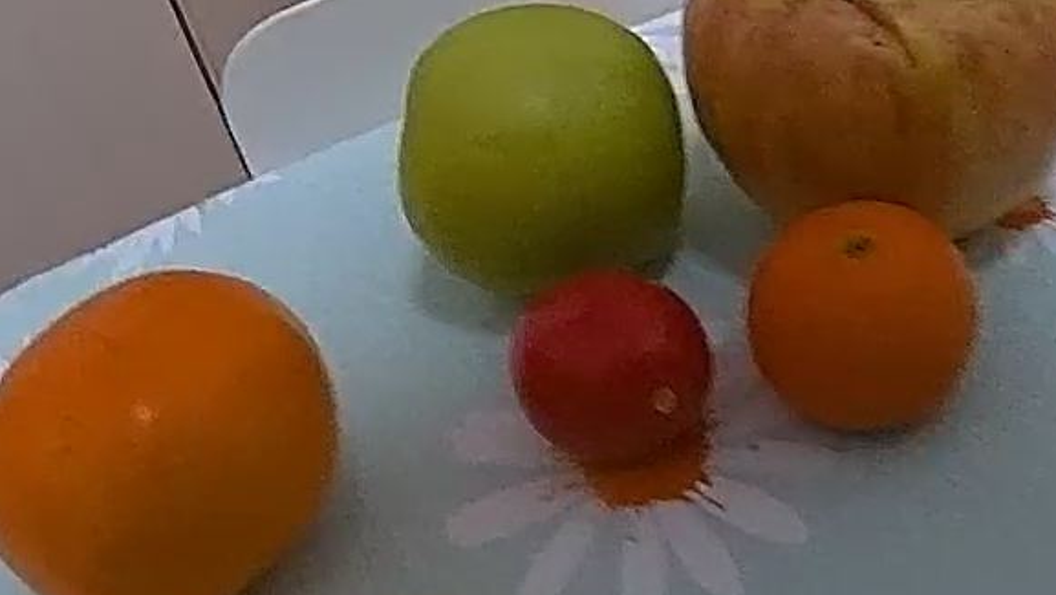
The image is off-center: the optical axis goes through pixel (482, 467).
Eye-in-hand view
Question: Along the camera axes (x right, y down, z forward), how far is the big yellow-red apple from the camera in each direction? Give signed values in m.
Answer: (0.068, -0.071, 0.194)

